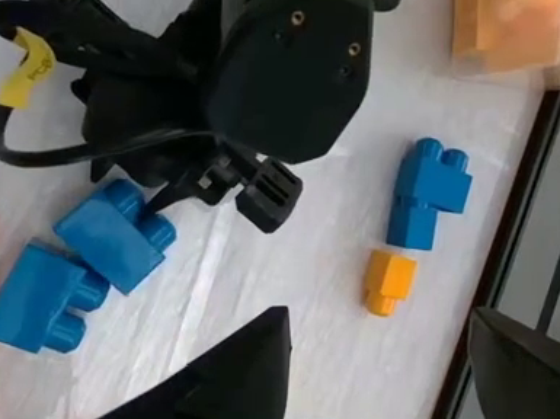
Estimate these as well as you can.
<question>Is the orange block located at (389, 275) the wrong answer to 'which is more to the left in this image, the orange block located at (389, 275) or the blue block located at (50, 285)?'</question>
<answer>yes</answer>
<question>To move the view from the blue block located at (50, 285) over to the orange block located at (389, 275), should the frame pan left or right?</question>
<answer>right</answer>
